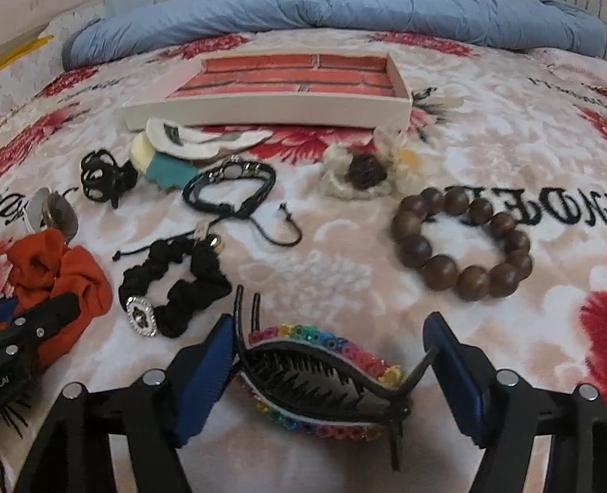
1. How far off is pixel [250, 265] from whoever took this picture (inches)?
About 7.0 in
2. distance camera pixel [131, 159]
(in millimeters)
About 221 mm
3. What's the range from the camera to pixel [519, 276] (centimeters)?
About 14.0 cm
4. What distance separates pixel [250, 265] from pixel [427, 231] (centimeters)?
About 11.3 cm
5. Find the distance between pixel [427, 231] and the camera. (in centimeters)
About 18.8 cm
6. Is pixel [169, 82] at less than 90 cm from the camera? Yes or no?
Yes
